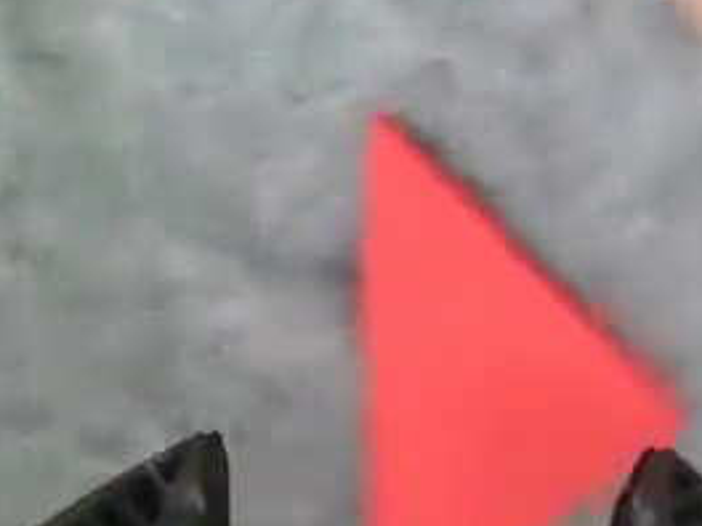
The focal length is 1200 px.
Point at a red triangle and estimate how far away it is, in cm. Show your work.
Position in the image: (509, 407)
Opposite edges: (364, 386), (667, 388)
Apparent span = sqrt((667 - 364)**2 + (388 - 386)**2) = 303 px
Real span ~ 4.9 cm
Distance = focal length * real span / apparent span = 1200 * 4.9 / 303 = 19.4 cm
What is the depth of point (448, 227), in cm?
18.0
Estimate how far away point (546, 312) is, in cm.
18.7
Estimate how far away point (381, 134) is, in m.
0.17
